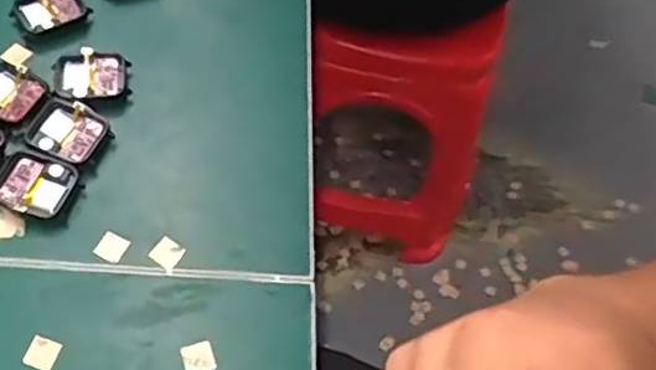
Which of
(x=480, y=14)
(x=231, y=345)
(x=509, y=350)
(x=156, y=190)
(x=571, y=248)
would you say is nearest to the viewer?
(x=509, y=350)

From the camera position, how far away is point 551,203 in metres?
1.38

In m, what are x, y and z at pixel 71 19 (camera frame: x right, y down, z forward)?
(-0.166, -0.108, 0.457)

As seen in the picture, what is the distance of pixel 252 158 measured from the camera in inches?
17.21

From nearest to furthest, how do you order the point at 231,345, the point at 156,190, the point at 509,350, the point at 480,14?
1. the point at 509,350
2. the point at 231,345
3. the point at 156,190
4. the point at 480,14

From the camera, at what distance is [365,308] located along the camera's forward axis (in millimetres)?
1200

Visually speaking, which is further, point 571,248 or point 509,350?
point 571,248

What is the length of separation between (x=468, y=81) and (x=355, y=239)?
0.40 meters

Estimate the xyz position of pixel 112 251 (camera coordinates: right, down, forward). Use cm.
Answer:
(-11.7, 3.6, 38.4)

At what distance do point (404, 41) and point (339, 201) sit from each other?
32.1cm

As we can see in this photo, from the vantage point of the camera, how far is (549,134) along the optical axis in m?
1.96

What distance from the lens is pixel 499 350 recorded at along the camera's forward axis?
0.21 metres

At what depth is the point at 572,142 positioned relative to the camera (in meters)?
1.99

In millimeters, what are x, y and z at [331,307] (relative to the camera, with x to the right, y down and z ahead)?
(4, 198, 1190)

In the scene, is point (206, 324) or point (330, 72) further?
point (330, 72)

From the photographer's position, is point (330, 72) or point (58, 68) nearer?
point (58, 68)

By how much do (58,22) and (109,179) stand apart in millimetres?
122

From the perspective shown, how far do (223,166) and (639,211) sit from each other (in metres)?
1.12

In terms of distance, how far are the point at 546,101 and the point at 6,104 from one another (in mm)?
1631

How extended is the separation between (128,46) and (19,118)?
0.09 m

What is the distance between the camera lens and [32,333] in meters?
0.35

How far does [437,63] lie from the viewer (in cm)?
93.9

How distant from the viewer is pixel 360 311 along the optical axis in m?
1.20
